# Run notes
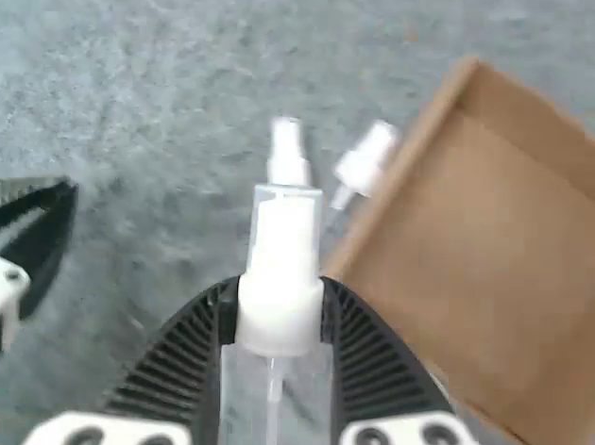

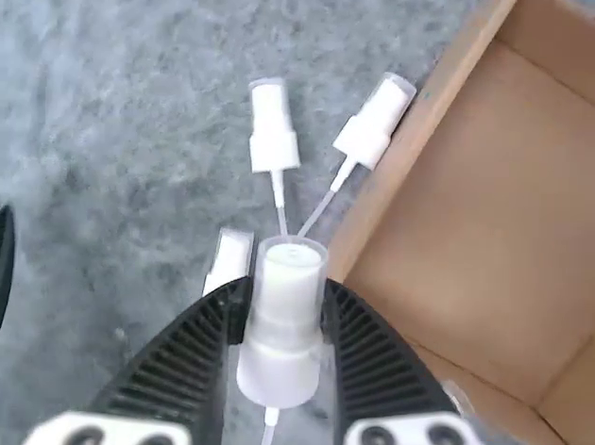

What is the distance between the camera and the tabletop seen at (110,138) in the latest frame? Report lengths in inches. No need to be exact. roughly 9 inches
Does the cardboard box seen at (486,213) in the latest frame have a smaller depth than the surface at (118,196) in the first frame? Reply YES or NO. YES
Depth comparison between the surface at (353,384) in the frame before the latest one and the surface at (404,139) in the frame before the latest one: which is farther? the surface at (404,139) in the frame before the latest one
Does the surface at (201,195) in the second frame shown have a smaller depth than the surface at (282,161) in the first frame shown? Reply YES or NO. YES
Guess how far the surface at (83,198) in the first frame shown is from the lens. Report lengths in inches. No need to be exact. roughly 11 inches
